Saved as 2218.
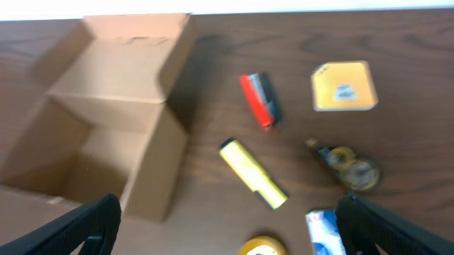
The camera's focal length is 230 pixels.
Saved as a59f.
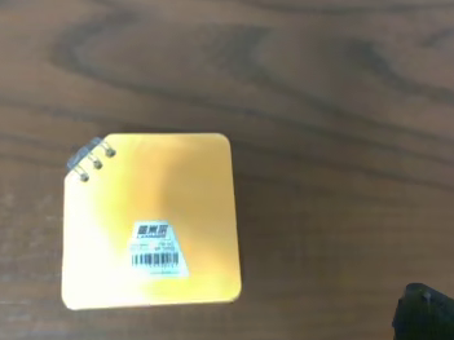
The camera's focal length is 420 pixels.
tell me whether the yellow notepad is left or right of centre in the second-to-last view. right
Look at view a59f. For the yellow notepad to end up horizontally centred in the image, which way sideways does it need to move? right
